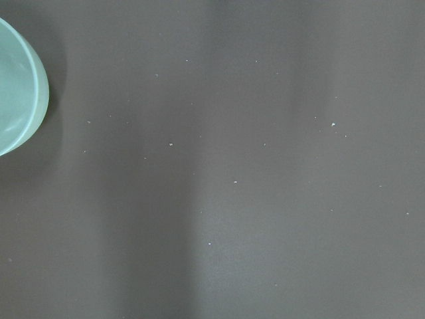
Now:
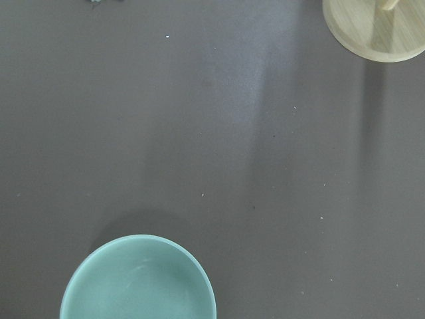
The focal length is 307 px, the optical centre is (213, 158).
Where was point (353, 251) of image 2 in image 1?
[211, 28]
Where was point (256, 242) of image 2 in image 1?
[107, 27]
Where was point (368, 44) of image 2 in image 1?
out of view
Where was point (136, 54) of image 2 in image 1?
out of view
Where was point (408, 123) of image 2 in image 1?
out of view
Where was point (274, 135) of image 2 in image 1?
out of view
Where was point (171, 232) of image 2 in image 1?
[19, 24]
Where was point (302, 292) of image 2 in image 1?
[157, 75]
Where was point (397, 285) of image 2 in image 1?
[256, 61]
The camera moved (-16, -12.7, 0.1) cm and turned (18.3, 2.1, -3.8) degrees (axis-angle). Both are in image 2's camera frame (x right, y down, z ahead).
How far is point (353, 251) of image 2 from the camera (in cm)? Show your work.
Match in image 1: (211, 28)
Lens distortion: small
Corrected for the turn = (211, 28) rotated by (-18.3, -2.1, 3.8) degrees = (205, 133)
Shift in x = 205 - 353 = -148 px
Pixels from centre = 205 - 213 = -8 px
Depth = (focal length × move right - pixels from centre × move ahead) / shift = (307 × (-16) - (-8) × 0.1) / (-148) = (-4912 - (-0.8)) / (-148) = -4911.2 / (-148) = 33.2 cm
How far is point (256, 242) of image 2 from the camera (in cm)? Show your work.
Match in image 1: (107, 27)
Lens distortion: small
Corrected for the turn = (107, 27) rotated by (-18.3, -2.1, 3.8) degrees = (109, 125)
Shift in x = 109 - 256 = -147 px
Pixels from centre = 109 - 213 = -104 px
Depth = (focal length × move right - pixels from centre × move ahead) / shift = (307 × (-16) - (-104) × 0.1) / (-147) = (-4912 - (-10.4)) / (-147) = -4901.6 / (-147) = 33.3 cm
